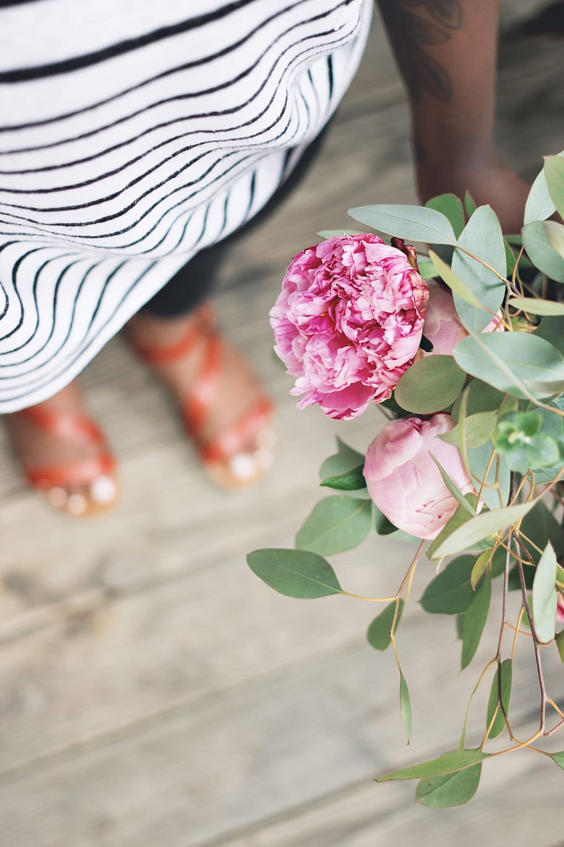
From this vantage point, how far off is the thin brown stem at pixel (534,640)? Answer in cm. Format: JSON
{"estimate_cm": 51.3}
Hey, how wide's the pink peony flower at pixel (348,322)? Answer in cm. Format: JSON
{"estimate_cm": 9.8}
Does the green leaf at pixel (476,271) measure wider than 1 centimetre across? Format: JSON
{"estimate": true}
